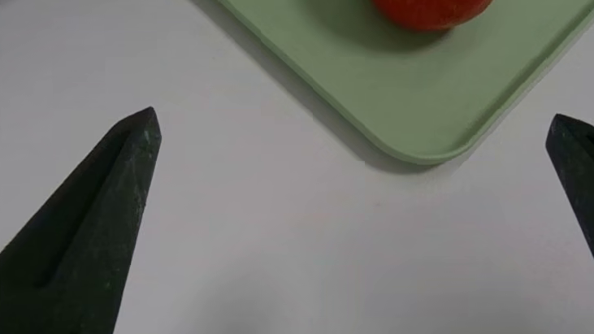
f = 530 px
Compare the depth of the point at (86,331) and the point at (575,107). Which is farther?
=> the point at (575,107)
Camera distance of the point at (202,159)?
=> 25.1 centimeters
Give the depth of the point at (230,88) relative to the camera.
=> 26.7 centimeters
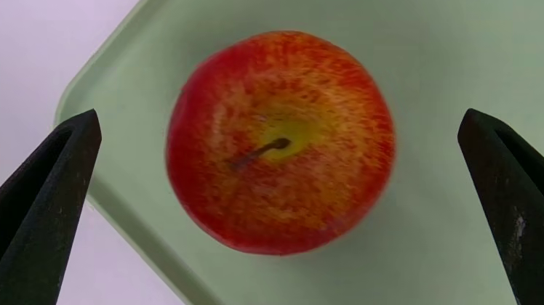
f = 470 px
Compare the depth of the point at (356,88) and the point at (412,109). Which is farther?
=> the point at (412,109)
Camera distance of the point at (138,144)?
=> 21.8 centimeters
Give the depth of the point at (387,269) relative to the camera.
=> 20.5 centimeters
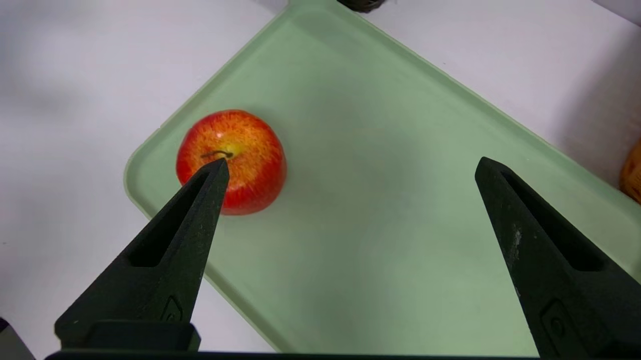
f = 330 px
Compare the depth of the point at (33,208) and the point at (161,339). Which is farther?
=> the point at (33,208)
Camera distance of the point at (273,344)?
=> 25.0 centimeters
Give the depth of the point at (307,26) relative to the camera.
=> 32.1 centimeters
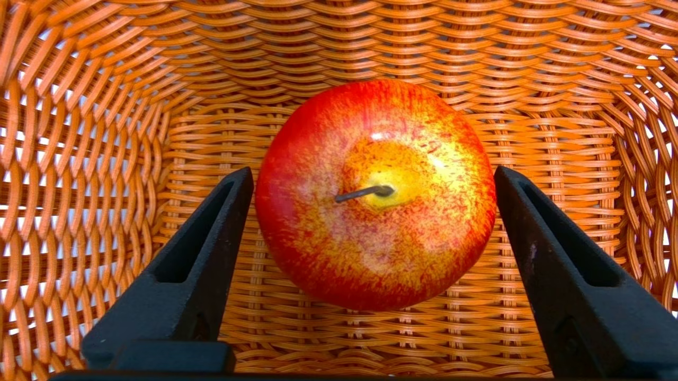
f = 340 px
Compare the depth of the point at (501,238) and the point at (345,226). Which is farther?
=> the point at (501,238)
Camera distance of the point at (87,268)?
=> 14.7 centimeters
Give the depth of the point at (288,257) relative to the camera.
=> 10.4 centimeters
